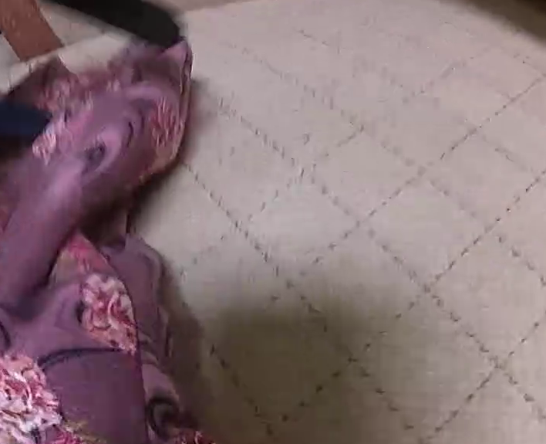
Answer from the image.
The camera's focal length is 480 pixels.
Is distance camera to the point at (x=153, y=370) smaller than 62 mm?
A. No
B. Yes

A. No

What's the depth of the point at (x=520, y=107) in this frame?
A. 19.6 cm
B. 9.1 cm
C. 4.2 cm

A. 19.6 cm

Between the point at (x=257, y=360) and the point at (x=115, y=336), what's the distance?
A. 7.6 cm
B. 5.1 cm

B. 5.1 cm

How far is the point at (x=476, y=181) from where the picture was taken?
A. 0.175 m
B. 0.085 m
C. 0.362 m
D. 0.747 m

A. 0.175 m

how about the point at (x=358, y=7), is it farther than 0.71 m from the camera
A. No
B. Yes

A. No

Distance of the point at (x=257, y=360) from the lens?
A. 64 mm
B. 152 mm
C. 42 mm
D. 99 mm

B. 152 mm

